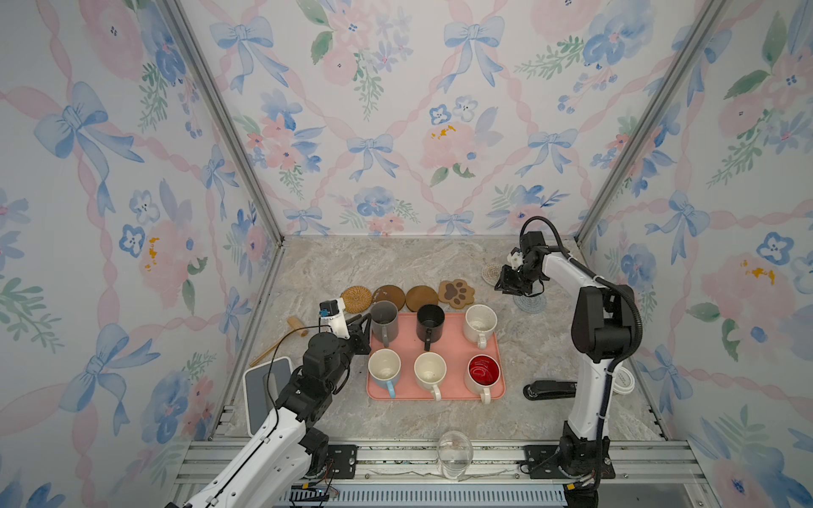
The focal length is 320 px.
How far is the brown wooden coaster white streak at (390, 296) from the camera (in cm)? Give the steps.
Edges: (374, 290), (406, 301)
True span ≈ 11.3 cm
Apparent span = √((406 - 374)² + (301 - 290)²) = 34 px
Distance = focal length × true span / apparent span = 320 × 11.3 / 34 = 106.4 cm
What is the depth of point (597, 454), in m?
0.657
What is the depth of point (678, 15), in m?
0.733
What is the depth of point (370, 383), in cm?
86.7
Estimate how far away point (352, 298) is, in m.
1.044
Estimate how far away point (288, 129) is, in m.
0.933
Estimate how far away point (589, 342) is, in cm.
57.5
